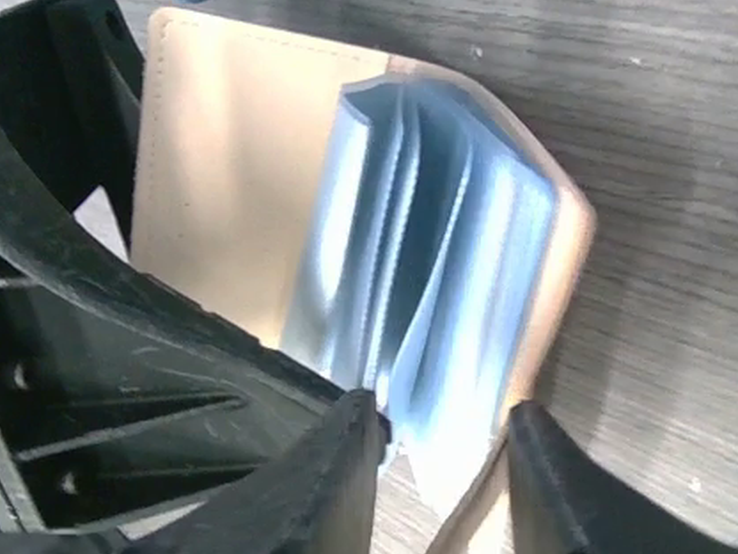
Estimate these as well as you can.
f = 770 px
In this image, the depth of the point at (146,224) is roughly twenty centimetres.
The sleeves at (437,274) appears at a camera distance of seventeen centimetres.
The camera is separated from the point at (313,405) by seventeen centimetres.
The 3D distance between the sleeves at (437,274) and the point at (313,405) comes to four centimetres.
